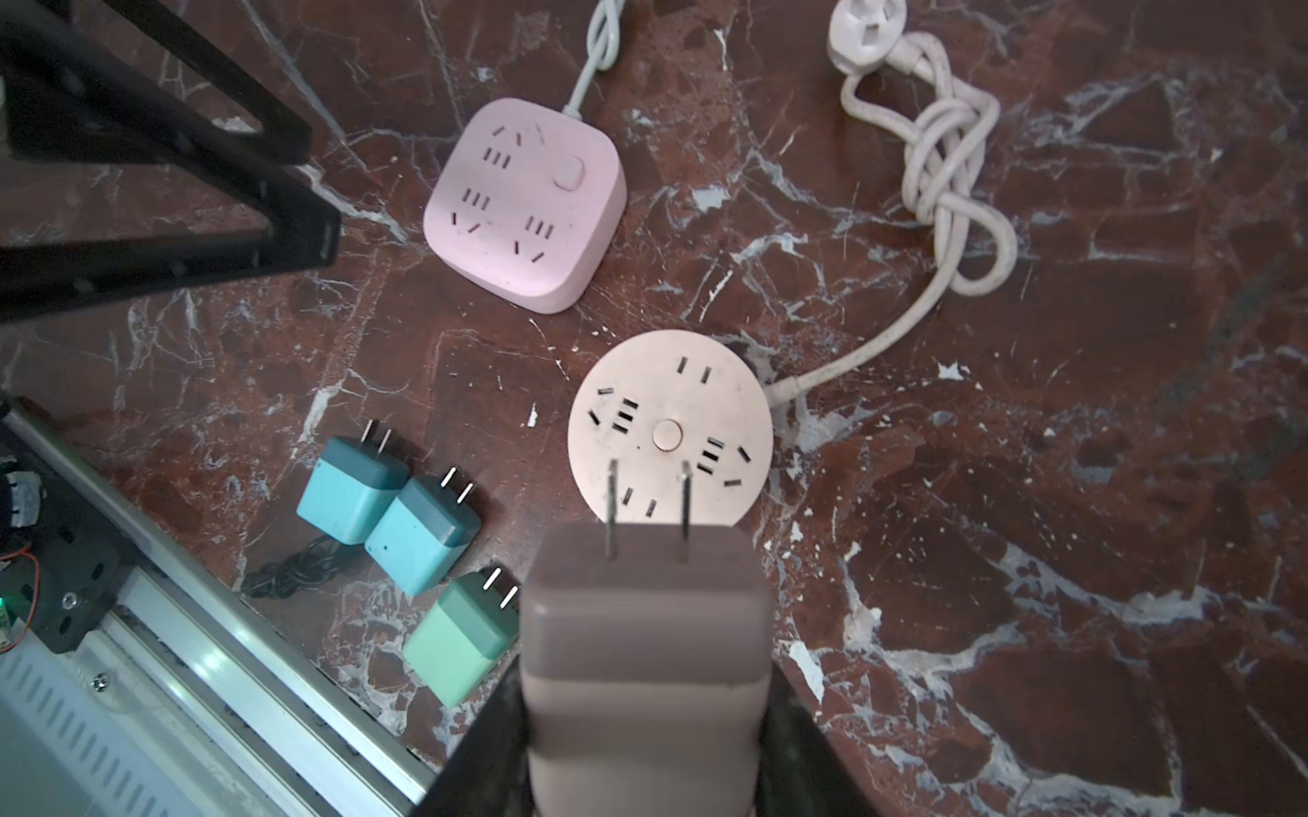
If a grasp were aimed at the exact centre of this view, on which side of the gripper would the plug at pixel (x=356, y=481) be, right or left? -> left
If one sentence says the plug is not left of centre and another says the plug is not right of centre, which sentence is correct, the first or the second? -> the second
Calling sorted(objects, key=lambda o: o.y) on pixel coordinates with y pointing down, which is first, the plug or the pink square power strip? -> the pink square power strip
